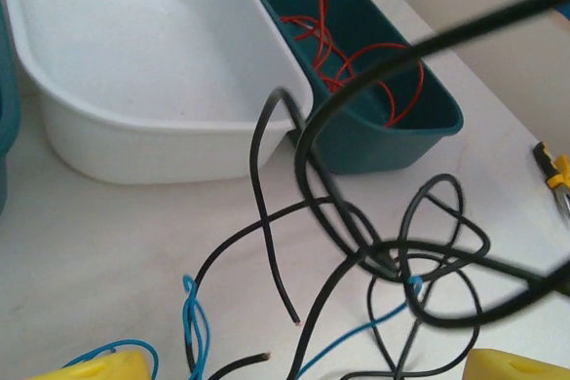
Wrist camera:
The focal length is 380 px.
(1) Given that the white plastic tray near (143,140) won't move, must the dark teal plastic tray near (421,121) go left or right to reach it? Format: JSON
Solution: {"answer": "left"}
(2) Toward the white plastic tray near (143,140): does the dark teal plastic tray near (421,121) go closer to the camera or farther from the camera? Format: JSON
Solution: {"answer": "closer"}
